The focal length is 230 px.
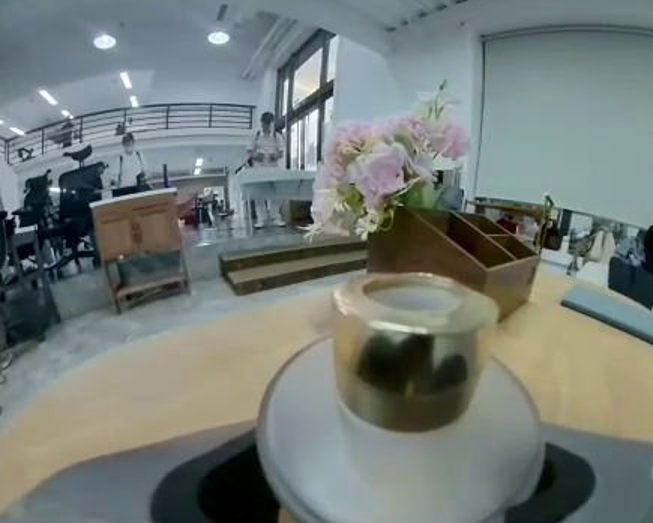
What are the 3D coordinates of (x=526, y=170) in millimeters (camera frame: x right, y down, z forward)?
(1609, -856, 1432)

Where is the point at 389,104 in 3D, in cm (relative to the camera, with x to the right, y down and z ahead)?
(62.9, -182.1, 233.9)

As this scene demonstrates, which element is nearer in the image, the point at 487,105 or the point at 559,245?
the point at 559,245

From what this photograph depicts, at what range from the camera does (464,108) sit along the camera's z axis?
1649 millimetres

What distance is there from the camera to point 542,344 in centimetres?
14.7

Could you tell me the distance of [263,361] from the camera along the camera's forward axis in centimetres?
17.2

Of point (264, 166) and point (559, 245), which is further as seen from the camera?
point (264, 166)

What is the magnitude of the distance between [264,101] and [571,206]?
21.580ft

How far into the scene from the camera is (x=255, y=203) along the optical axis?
307.5cm

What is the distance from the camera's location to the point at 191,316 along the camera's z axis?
4.103 feet

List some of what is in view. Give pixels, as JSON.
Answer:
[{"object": "jar", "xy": [410, 406]}]

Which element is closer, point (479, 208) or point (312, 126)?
point (479, 208)

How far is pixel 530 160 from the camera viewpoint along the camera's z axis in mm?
1385

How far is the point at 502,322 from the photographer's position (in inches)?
7.73

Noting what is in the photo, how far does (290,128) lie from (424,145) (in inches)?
216.61

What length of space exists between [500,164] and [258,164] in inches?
108.44

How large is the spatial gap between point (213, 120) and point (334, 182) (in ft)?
23.859

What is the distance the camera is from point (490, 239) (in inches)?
8.69
